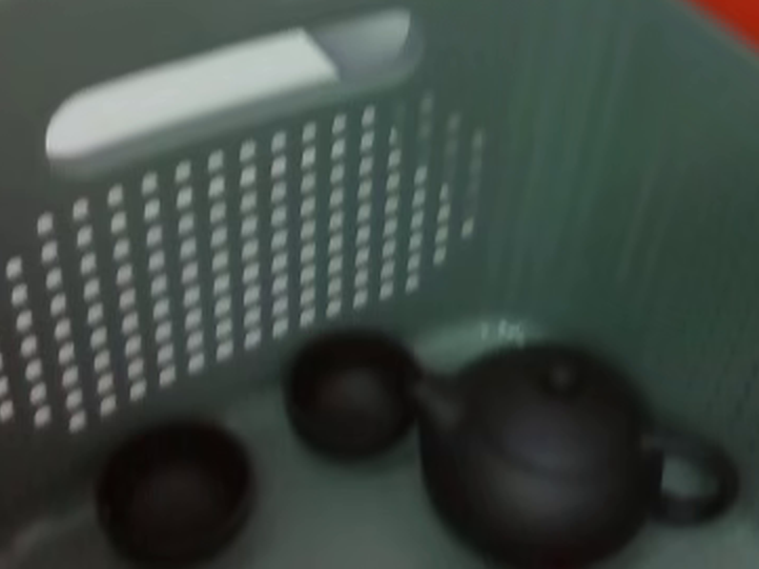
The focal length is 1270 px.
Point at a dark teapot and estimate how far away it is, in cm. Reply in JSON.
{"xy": [545, 456], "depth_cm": 41.3}
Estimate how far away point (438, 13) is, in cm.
39.6
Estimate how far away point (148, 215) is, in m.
0.38
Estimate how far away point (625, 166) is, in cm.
43.6
